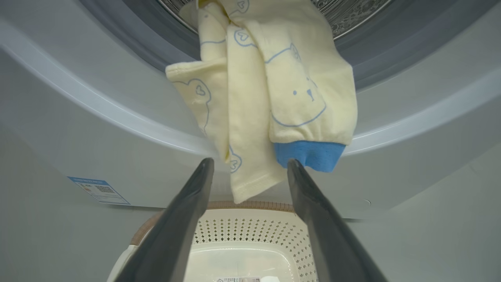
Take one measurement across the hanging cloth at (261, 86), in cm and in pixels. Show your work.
Physical size ≈ 15.1 cm
Endpoints: (197, 121), (335, 47)
Size in pixels = √((335 - 197)² + (121 - 47)²) = 157 px
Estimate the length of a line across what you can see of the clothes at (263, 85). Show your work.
Physical size ≈ 15.1 cm
Endpoints: (197, 121), (335, 47)
Size in pixels = √((335 - 197)² + (121 - 47)²) = 157 px
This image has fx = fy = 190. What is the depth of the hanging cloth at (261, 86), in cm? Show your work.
Depth = focal length · physical size / size in pixels = 190 · 15.1 / 157 = 18.3 cm
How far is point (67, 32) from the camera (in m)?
0.144
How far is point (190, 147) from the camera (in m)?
0.233
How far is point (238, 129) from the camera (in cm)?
15.2
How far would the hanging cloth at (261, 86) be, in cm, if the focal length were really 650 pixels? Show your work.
Depth = focal length · physical size / size in pixels = 650 · 15.1 / 157 = 62.5 cm
